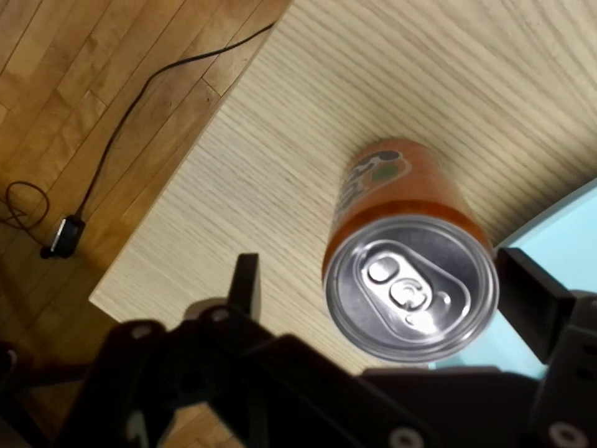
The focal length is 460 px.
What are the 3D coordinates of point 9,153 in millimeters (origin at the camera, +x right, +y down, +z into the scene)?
(-736, -180, 1150)

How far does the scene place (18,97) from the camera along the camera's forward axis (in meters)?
1.095

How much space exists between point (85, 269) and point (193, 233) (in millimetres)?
1105

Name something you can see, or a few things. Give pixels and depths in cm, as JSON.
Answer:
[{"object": "orange Fanta can", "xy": [400, 180], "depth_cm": 15.9}]

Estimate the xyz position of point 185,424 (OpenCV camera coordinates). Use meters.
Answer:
(-0.325, 0.575, 1.303)

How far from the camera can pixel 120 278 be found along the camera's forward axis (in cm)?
28.3

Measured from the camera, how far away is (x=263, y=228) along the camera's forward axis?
0.840 feet

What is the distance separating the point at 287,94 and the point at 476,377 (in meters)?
0.169

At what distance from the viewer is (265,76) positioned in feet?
0.747

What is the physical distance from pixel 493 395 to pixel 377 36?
0.562 ft

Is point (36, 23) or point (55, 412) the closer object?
point (36, 23)

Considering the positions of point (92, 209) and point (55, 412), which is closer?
point (92, 209)

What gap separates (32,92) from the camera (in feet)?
3.555

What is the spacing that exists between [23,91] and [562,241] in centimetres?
121.2

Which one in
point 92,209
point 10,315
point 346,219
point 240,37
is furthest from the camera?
point 10,315

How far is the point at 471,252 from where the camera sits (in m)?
0.135

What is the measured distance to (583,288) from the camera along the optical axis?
0.235m

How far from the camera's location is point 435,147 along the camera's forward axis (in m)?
0.226
